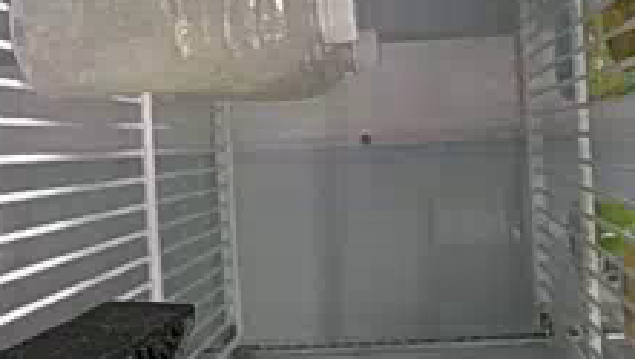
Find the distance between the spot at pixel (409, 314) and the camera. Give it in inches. About 23.2in
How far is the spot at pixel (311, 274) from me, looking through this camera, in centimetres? About 60.6cm
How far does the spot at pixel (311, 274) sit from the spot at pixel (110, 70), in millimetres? About 347mm
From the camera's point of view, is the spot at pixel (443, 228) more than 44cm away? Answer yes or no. Yes
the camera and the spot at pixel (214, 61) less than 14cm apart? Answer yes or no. No
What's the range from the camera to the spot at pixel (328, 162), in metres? About 0.594m
